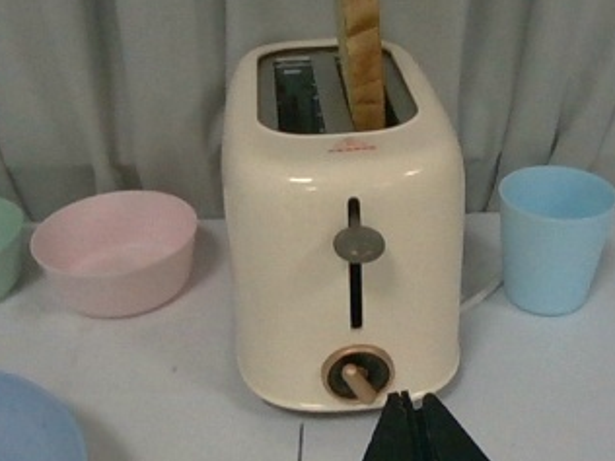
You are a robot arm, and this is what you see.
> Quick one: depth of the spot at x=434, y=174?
Maybe 38.6 cm.
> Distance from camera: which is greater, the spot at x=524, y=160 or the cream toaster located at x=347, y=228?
It's the spot at x=524, y=160.
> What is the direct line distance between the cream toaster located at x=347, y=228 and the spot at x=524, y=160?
It comes to 28.8 cm.
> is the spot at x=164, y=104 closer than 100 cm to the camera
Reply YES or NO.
YES
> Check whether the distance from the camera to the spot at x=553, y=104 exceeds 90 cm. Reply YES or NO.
NO
